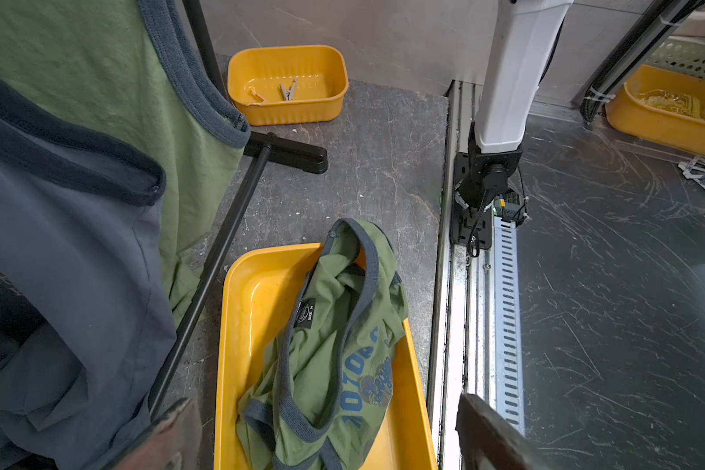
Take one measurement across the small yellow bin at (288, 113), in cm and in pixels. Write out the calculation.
Actual size ~ 17.8 cm
Opposite edges: (285, 46), (290, 124)
Size in the image = sqrt((290 - 285)**2 + (124 - 46)**2) = 78 px
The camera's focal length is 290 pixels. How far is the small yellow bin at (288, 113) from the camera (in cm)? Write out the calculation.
Distance = focal length * actual size / size in the image = 290 * 17.8 / 78 = 66.2 cm
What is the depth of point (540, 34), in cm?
30.8
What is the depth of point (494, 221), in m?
0.55
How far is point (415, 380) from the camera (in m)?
0.36
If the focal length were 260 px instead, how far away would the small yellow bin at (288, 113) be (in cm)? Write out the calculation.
Distance = focal length * actual size / size in the image = 260 * 17.8 / 78 = 59.3 cm
